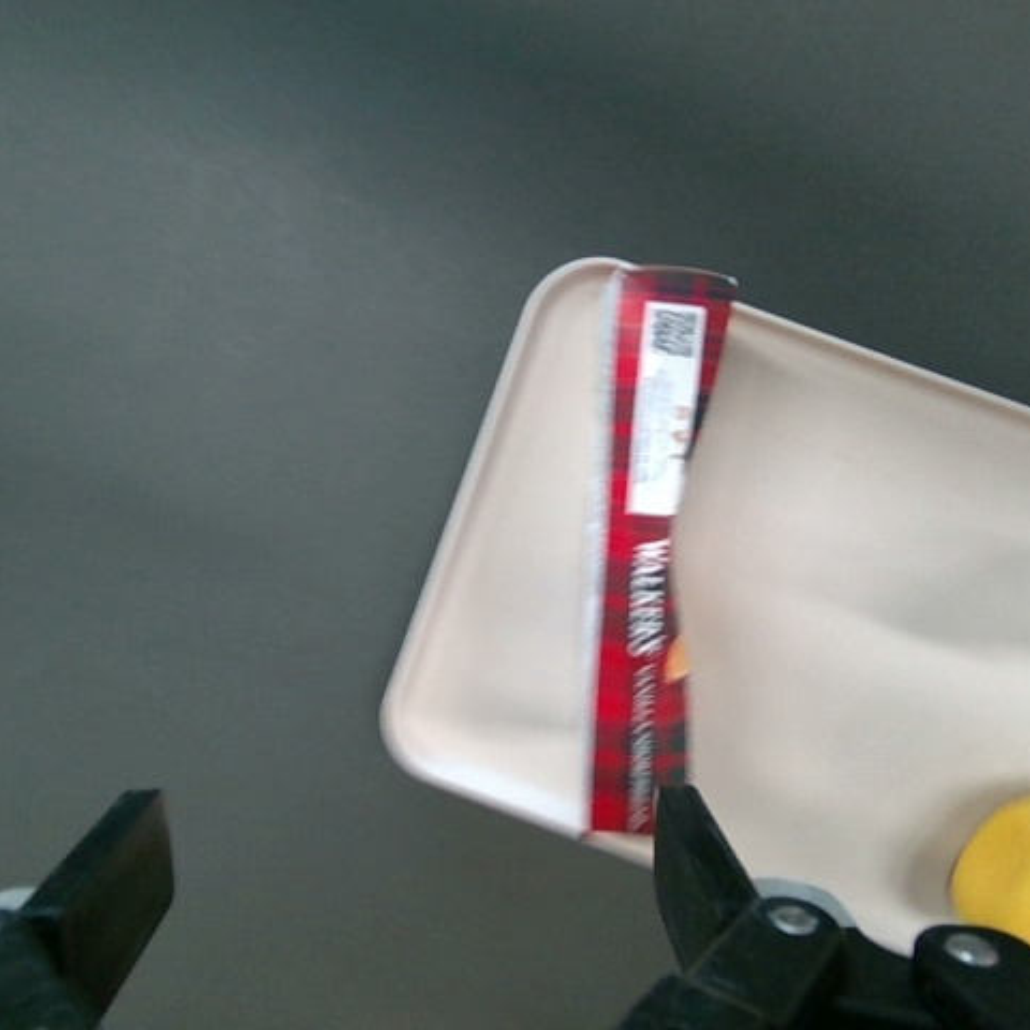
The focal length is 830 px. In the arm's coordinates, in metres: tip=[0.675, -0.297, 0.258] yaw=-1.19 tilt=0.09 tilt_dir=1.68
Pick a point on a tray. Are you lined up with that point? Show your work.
Tray: at (848, 535)
Spot straight below the gripper: (485, 563)
Offset right in the image ~ 0.170 m
Offset up in the image ~ 0.014 m
Image right, in the arm's axes = (cos(yaw), sin(yaw)) = (cos(-1.19), sin(-1.19)) = (0.372, -0.928)
Image up, in the arm's axes = (-sin(yaw), cos(yaw)) = (0.928, 0.372)
Move = offset right * image right + offset up * image up = 0.170 * (0.372, -0.928) + 0.014 * (0.928, 0.372) = (0.076, -0.153) m
Goal = tip + move = (0.675, -0.297) + (0.076, -0.153) = (0.751, -0.450) m
Length of the move = sqrt(0.076**2 + (-0.153)**2) = 0.171 m
Lined up (within 0.02 m)? 0.171 >= 0.02, so no
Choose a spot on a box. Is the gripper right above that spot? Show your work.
Box: at (644, 580)
Spot straight below the gripper: (485, 563)
Offset right in the image ~ 0.071 m
Offset up in the image ~ 0.000 m
Image right, in the arm's axes = (cos(yaw), sin(yaw)) = (cos(-1.19), sin(-1.19)) = (0.372, -0.928)
Image up, in the arm's axes = (-sin(yaw), cos(yaw)) = (0.928, 0.372)
Move = offset right * image right + offset up * image up = 0.071 * (0.372, -0.928) + 0.000 * (0.928, 0.372) = (0.026, -0.066) m
Goal = tip + move = (0.675, -0.297) + (0.026, -0.066) = (0.701, -0.363) m
Length of the move = sqrt(0.026**2 + (-0.066)**2) = 0.071 m
Lined up (within 0.02 m)? 0.071 >= 0.02, so no
